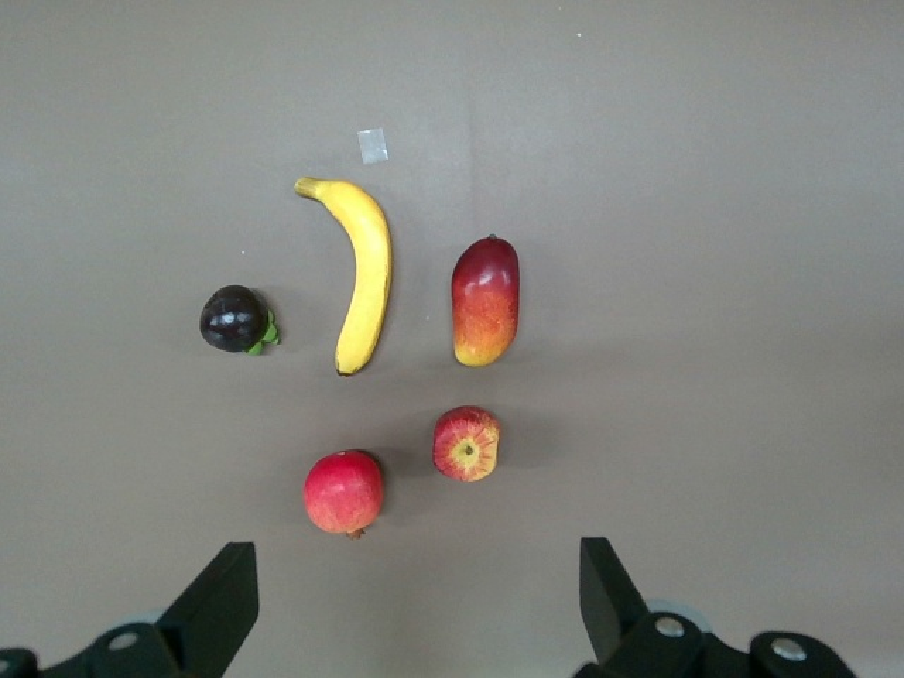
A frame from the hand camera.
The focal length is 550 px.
Which way should the gripper move sideways to bump into the red pomegranate, right or left, from the camera's view? Format: JSON Answer: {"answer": "left"}
Relative to the yellow banana, is a leftward gripper move in the camera view a move toward or away from it? Format: JSON Answer: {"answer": "toward"}
